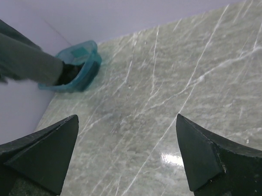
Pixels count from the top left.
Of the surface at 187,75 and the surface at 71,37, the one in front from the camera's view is the surface at 187,75.
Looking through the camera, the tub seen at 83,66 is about 65.9 cm away.
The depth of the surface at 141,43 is 67.0 cm.
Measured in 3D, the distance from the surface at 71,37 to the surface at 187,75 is 74.6 cm.
